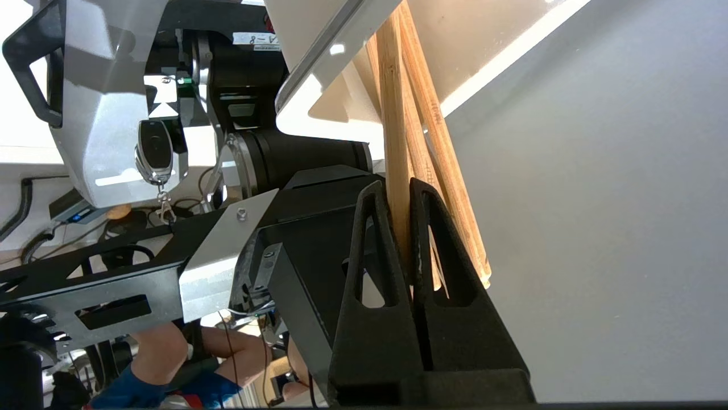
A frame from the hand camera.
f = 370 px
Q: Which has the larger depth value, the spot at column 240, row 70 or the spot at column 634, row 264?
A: spot at column 240, row 70
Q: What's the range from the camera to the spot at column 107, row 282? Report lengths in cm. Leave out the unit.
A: 29.2
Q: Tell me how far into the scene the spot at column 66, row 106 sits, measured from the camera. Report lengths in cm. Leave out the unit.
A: 49.3
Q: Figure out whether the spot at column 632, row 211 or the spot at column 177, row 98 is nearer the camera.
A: spot at column 632, row 211
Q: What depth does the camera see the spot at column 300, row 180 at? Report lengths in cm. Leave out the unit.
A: 40.8
